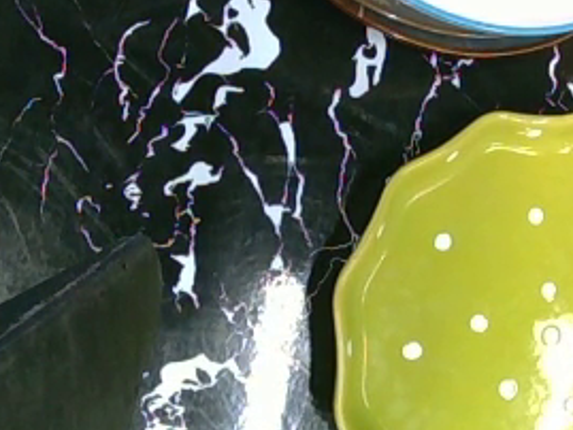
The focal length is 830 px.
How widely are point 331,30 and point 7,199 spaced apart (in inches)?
5.65

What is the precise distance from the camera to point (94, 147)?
333mm

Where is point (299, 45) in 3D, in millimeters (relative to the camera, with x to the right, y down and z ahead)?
(6, -72, 350)

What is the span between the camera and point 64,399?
0.379 ft

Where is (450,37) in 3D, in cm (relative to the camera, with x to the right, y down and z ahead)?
(6.7, -7.3, 33.0)

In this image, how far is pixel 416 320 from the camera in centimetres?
35.0

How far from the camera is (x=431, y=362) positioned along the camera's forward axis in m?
0.35

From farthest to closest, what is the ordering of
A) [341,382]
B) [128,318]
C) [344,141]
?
1. [344,141]
2. [341,382]
3. [128,318]

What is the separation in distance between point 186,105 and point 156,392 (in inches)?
4.44

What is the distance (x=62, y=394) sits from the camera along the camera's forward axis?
0.12 meters

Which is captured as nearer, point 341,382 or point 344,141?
point 341,382

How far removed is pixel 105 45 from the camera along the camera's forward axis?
334mm

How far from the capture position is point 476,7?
11.30 inches

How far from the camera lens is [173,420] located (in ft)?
1.11

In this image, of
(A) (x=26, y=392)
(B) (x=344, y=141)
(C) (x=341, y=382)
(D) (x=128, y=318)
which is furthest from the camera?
(B) (x=344, y=141)

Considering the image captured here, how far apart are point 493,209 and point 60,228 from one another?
0.18 m

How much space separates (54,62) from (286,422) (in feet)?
0.55

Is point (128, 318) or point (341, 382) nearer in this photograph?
point (128, 318)

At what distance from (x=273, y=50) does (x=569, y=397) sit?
202 mm

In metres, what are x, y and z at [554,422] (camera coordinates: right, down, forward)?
(0.120, 0.093, 0.363)

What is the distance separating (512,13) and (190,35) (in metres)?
0.13

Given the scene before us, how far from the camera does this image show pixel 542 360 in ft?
1.19

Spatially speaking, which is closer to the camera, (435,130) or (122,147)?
(122,147)
